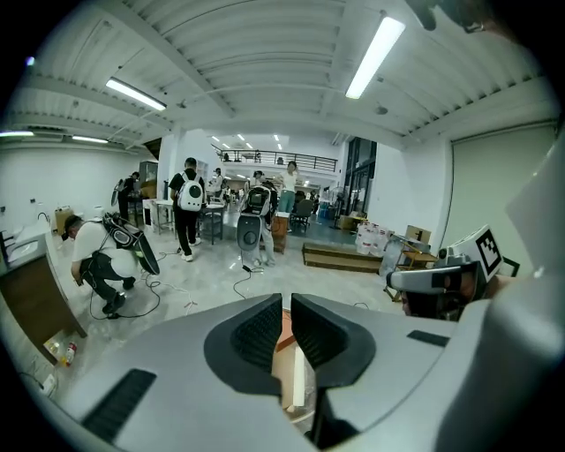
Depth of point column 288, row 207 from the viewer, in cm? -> Close to 281.3 cm.
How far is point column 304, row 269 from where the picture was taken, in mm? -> That's 2102 mm.
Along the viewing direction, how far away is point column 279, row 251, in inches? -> Its depth is about 105.7 in.
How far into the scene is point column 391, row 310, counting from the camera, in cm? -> Roughly 122.4 cm from the viewpoint.
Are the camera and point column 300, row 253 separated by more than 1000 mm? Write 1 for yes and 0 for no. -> 1
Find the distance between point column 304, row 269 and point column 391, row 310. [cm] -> Roughly 137.3 cm in a straight line.
